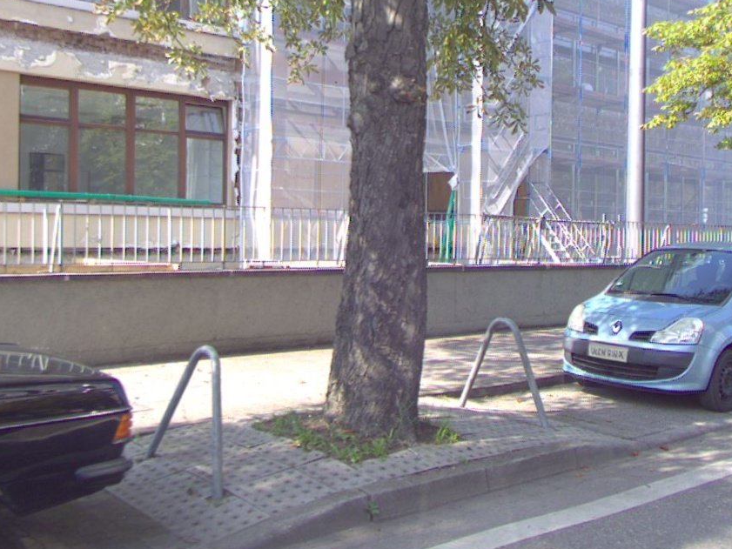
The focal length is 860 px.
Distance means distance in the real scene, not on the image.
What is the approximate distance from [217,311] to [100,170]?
16776 mm

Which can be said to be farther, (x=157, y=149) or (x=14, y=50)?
(x=157, y=149)

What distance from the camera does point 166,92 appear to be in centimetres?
1956

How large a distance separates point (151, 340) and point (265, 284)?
5.25 ft

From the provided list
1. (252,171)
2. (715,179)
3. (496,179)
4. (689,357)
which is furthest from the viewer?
(715,179)

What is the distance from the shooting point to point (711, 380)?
826 centimetres

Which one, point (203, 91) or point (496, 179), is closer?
point (203, 91)

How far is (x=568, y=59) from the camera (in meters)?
26.4

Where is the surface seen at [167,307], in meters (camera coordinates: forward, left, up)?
(9.60, 2.23, -0.36)

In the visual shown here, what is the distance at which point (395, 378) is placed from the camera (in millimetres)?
8788

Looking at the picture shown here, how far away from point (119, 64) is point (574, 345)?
13231mm

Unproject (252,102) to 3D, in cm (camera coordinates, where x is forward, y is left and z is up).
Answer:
(2123, 283, 413)

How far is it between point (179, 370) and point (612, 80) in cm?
2266

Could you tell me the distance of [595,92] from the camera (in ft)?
90.4

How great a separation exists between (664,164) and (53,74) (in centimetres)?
2115

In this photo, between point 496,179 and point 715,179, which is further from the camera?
point 715,179

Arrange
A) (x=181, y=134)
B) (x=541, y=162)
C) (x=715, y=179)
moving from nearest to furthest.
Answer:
(x=181, y=134), (x=541, y=162), (x=715, y=179)

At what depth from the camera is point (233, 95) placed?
2062 cm

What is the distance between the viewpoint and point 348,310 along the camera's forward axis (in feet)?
20.4

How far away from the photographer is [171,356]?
31.7 feet

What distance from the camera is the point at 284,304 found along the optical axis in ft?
35.0

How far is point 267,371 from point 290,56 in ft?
12.0

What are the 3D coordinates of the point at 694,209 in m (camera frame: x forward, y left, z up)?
(31.62, -11.74, 2.28)
